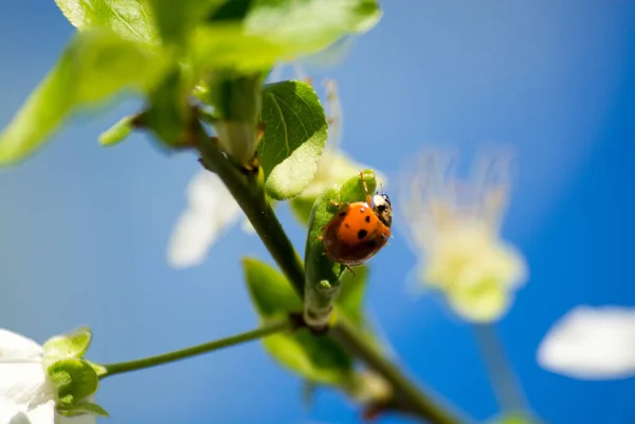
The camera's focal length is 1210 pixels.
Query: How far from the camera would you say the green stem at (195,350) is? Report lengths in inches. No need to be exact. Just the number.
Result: 3
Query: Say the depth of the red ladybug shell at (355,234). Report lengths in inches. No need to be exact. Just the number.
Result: 3
